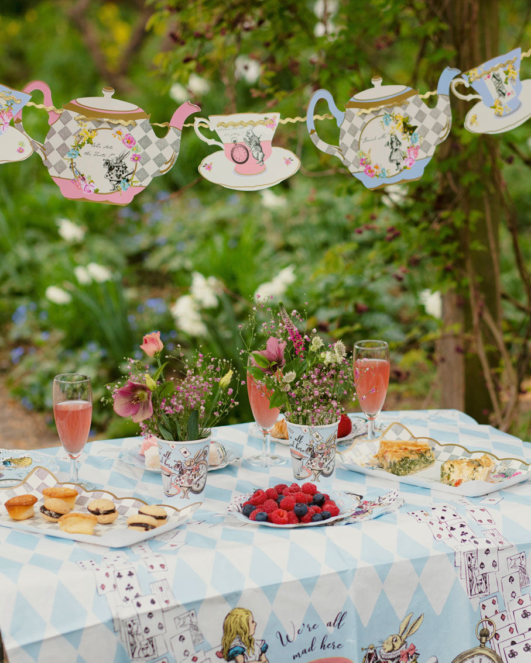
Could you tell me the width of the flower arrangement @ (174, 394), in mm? roughly 188 millimetres
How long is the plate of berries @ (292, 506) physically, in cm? roughly 17.9 centimetres
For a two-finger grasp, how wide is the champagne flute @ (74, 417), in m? roughly 0.054 metres
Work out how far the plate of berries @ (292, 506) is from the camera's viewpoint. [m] roughly 1.369 metres
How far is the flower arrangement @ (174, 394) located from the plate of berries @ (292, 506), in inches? roughly 9.2 inches
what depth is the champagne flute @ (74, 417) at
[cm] roughly 145.5 centimetres
